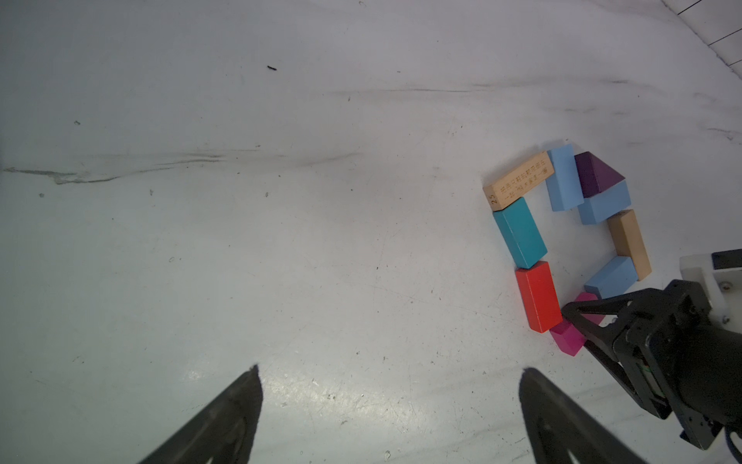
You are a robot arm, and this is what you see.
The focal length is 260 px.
Distance from the fingertips to the teal brick @ 514,219: 0.206 meters.
